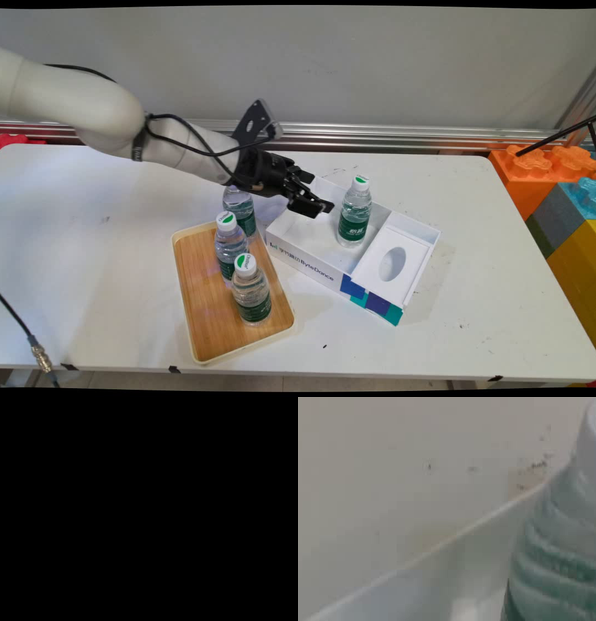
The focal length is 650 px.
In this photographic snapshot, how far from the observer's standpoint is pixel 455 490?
44.0 centimetres

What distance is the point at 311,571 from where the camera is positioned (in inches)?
15.26

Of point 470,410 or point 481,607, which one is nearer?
point 481,607

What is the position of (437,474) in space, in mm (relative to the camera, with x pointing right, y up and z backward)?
(-6, 24, -449)

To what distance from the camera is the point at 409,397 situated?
503mm

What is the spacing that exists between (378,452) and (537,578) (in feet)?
0.784

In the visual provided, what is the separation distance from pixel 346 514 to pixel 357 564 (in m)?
0.042

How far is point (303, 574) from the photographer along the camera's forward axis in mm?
385

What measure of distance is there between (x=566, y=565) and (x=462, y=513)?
193 mm

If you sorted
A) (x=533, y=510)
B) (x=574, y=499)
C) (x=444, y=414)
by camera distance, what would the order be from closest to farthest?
(x=574, y=499)
(x=533, y=510)
(x=444, y=414)

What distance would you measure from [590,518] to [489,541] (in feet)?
0.367

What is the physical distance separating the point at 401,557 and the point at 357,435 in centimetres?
11.6

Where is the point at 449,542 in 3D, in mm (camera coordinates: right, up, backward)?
(1, -16, -311)

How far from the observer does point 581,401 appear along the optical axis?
1.683 feet

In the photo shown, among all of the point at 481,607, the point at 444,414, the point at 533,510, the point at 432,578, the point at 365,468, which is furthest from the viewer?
the point at 444,414

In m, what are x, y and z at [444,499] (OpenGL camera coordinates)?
(-0.002, 0.006, -0.434)

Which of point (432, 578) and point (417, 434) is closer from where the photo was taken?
point (432, 578)

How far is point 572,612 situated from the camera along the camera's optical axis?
24.5 cm

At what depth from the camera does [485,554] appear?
1.118 ft

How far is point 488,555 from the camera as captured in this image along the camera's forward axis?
34.5 centimetres

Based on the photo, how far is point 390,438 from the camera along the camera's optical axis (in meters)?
0.471

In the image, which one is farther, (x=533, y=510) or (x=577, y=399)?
(x=577, y=399)

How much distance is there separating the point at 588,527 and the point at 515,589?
4.9cm
